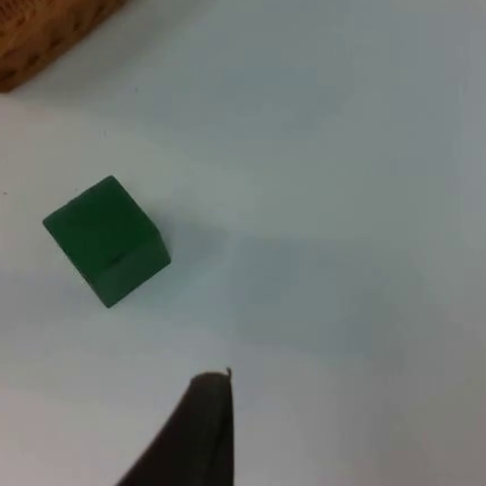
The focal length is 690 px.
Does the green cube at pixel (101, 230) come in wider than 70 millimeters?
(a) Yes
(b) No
b

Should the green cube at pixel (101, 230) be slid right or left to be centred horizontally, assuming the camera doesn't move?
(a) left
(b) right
b

